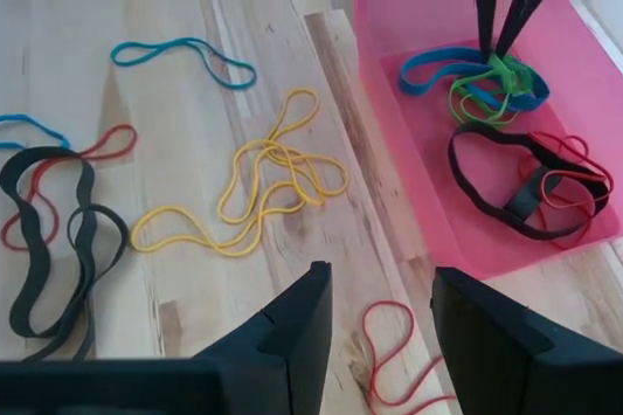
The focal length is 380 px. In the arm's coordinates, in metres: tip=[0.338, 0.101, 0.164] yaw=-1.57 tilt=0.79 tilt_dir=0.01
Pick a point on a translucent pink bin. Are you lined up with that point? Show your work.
Translucent pink bin: pixel (594, 109)
Spot straight below the gripper: (368, 340)
Error right in the image ≈ 0.202 m
Error up in the image ≈ 0.192 m
Image right, in the arm's axes = (cos(yaw), sin(yaw)) = (cos(-1.57), sin(-1.57)) = (0.001, -1.000)
Image up, in the arm's axes = (-sin(yaw), cos(yaw)) = (1.000, 0.001)
Move = error right × image right + error up × image up = 0.202 × (0.001, -1.000) + 0.192 × (1.000, 0.001) = (0.192, -0.202) m
Target = tip + move = (0.338, 0.101) + (0.192, -0.202) = (0.530, -0.101) m
Length of the move = √(0.192² + (-0.202)²) = 0.279 m
Lined up (within 0.02 m)? 0.279 ≥ 0.02, so no
